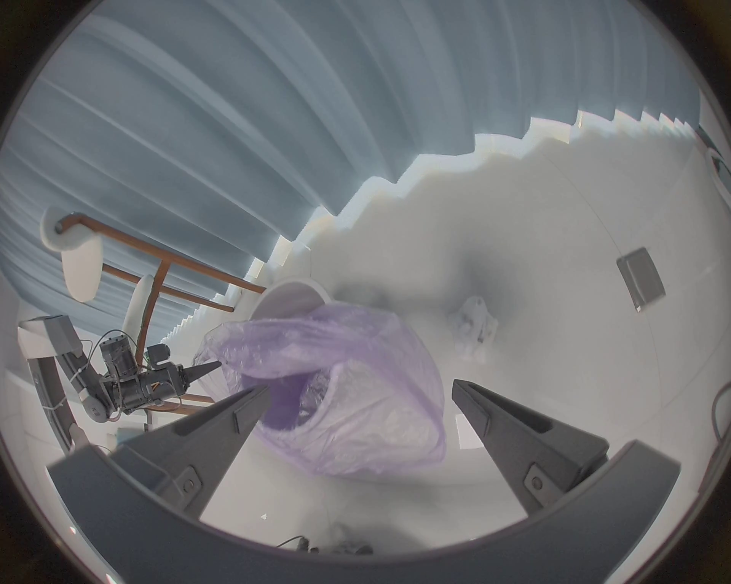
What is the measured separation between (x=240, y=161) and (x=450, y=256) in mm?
591

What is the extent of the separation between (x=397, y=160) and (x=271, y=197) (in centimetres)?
38.7

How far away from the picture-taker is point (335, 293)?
21.29 inches

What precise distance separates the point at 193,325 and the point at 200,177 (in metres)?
1.182

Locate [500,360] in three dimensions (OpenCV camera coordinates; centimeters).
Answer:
(23.8, 12.0, 29.2)

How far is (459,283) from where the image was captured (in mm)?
380

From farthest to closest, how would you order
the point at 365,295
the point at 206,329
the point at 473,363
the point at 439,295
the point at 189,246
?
the point at 206,329 → the point at 189,246 → the point at 365,295 → the point at 439,295 → the point at 473,363

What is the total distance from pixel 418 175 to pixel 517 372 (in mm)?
545

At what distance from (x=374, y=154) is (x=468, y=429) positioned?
0.649 metres

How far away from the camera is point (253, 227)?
638 millimetres

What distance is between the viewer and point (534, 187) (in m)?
0.329

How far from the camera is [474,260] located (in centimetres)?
37.4

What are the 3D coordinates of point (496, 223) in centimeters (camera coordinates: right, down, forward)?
(28.6, -14.8, 36.5)

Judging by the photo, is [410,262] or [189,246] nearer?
[410,262]

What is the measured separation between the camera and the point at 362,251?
1.756 feet

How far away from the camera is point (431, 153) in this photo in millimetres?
490

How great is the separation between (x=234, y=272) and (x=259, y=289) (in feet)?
0.863

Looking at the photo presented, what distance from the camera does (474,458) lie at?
252 mm

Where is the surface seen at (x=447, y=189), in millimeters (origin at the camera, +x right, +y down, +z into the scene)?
(214, -266, 453)

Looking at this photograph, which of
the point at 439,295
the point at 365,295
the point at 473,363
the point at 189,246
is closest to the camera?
the point at 473,363

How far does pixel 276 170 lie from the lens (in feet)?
1.628

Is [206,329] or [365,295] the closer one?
[365,295]

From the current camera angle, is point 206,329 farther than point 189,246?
Yes
